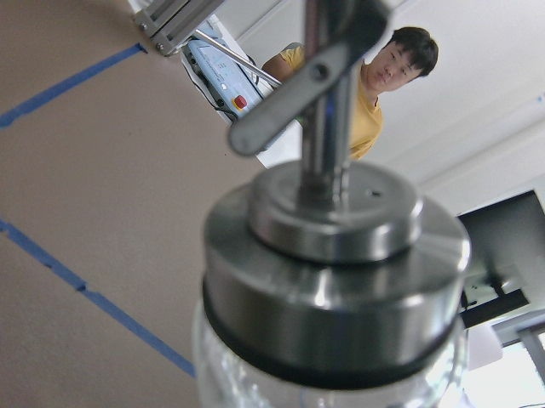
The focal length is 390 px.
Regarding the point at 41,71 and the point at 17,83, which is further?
the point at 41,71

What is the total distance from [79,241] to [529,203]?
0.782 m

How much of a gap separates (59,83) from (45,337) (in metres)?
0.245

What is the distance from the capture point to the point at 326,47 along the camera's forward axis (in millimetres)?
138

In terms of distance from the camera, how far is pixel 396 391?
185 mm

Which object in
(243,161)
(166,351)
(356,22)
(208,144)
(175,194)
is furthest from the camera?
(243,161)

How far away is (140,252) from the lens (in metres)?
0.358

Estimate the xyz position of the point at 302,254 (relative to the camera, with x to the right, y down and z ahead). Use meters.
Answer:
(0.012, 0.021, 0.156)

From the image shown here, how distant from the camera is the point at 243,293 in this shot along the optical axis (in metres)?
0.154

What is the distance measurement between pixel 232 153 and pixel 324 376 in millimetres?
481

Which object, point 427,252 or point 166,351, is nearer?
point 427,252

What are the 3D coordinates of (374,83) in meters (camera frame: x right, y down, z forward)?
(0.403, -0.477, 1.576)

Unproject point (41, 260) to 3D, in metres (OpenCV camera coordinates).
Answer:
(-0.166, 0.041, 0.281)

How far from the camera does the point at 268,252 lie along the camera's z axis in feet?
0.531

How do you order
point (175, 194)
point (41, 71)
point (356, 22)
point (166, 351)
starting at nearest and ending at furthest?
point (356, 22) → point (166, 351) → point (41, 71) → point (175, 194)

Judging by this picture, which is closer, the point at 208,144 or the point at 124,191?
the point at 124,191

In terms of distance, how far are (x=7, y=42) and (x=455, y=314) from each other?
16.39 inches

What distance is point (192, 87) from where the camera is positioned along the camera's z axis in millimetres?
603

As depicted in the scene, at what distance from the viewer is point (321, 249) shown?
0.153 m

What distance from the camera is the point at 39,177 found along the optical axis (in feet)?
1.027

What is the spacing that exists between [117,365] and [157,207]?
0.543 feet

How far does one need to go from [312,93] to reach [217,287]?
87 mm

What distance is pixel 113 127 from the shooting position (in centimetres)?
41.3
